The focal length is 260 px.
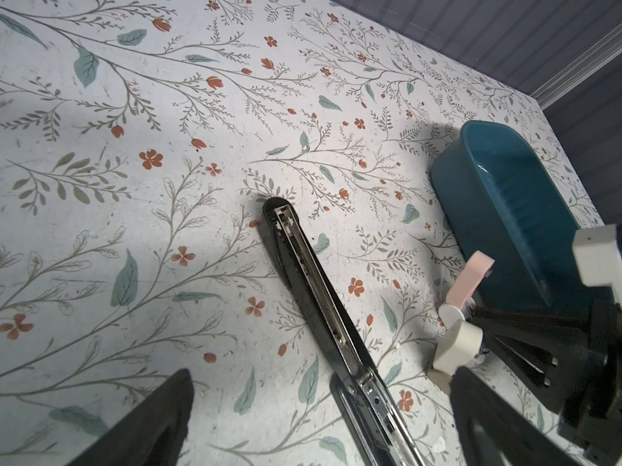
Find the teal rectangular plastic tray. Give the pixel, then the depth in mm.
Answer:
(473, 210), 290 mm

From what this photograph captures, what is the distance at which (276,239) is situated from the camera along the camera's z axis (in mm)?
206

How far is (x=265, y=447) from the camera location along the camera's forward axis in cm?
17.0

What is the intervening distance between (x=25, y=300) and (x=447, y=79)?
0.619 meters

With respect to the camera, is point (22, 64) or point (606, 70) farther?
point (606, 70)

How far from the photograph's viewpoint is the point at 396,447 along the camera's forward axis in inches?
6.91

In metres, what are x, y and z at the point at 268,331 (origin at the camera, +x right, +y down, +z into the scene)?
(-0.031, 0.069, 0.198)

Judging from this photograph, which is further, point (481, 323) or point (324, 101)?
point (324, 101)

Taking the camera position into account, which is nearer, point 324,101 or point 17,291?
point 17,291

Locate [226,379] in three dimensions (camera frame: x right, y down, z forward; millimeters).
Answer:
(-56, 91, 176)

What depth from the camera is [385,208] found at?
29.4cm

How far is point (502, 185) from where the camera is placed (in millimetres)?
389

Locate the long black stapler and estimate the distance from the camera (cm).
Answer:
(310,282), 19.5 cm

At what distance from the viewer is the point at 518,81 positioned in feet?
2.158

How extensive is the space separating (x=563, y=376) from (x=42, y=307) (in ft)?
1.138

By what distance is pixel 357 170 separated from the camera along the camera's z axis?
0.983 ft

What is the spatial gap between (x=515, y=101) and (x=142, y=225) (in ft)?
2.539

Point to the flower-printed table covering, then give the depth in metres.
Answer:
[109, 120], 0.211 metres

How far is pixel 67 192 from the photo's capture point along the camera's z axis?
182mm

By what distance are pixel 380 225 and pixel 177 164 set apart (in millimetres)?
200
